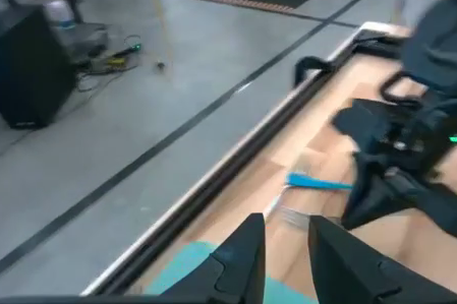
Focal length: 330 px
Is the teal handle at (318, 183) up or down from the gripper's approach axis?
down
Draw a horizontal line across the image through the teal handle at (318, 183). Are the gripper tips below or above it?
below
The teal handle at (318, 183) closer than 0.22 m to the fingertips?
no
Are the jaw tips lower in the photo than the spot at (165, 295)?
no
